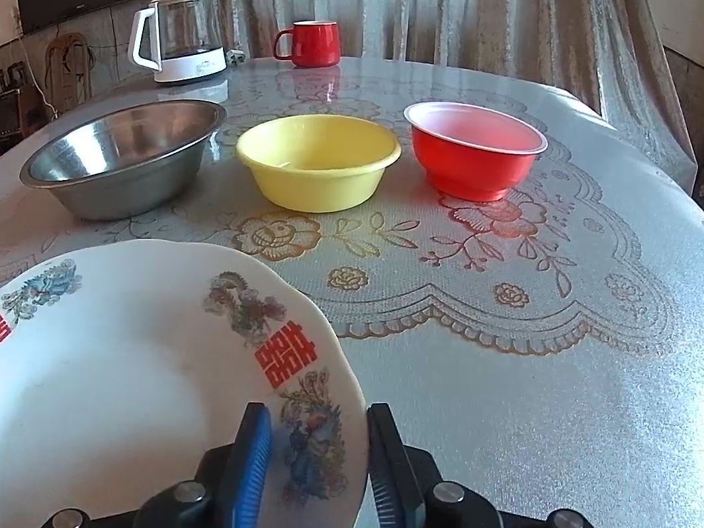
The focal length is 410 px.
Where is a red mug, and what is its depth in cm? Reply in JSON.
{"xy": [314, 40], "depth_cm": 60.6}
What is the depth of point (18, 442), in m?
0.137
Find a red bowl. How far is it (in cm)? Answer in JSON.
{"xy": [476, 153], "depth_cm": 24.6}
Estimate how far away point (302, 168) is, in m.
0.319
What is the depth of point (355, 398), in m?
0.118
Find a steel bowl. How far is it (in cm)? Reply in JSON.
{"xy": [116, 150], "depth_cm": 32.1}
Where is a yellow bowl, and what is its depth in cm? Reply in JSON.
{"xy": [321, 180], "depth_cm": 24.0}
